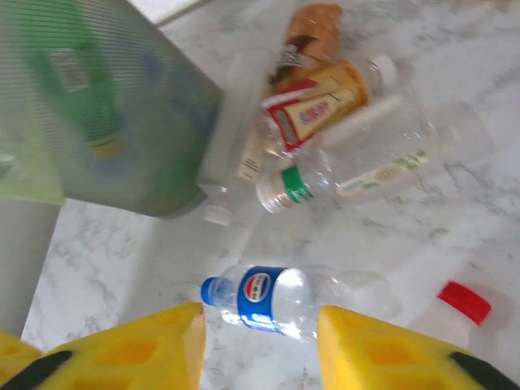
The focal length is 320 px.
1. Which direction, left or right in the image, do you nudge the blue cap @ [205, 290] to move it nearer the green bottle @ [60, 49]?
left
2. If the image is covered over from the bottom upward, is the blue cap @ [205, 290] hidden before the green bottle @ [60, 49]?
yes
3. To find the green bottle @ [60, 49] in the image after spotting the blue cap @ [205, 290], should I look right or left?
left
